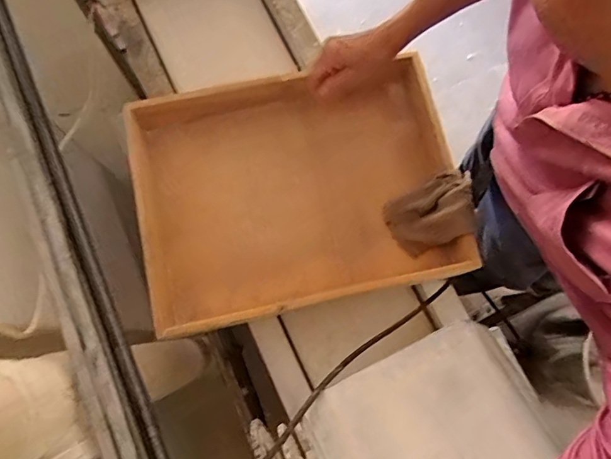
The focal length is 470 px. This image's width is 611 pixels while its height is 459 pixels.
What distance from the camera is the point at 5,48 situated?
0.669m

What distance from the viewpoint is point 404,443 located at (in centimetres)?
58.8

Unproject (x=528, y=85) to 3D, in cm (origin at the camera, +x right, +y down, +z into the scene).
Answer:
(16.3, -10.5, 34.4)

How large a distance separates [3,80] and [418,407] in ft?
2.322

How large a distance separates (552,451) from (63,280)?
0.604 m

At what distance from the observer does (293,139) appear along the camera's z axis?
2.846ft

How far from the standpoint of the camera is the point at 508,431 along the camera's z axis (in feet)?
1.857

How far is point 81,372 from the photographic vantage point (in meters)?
0.509

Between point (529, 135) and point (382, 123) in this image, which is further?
point (382, 123)

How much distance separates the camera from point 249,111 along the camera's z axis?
0.870 m

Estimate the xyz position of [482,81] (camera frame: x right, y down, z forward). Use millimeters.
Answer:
(623, -523, 1661)

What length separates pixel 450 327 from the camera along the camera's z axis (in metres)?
0.640

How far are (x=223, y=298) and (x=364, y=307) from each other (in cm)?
25.5

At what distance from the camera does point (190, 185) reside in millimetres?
826

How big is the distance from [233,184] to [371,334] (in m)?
0.367

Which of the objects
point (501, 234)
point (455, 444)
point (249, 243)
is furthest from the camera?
point (249, 243)

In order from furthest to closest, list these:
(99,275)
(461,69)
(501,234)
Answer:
1. (461,69)
2. (501,234)
3. (99,275)

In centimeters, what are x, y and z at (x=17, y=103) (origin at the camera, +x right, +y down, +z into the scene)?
(-39.8, -17.4, 65.1)

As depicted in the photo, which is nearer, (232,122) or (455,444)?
(455,444)

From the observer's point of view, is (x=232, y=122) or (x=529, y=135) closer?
(x=529, y=135)

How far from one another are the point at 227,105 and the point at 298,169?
0.557ft

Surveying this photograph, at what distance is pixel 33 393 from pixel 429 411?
1.475ft

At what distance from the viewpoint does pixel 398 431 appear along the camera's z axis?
0.594m
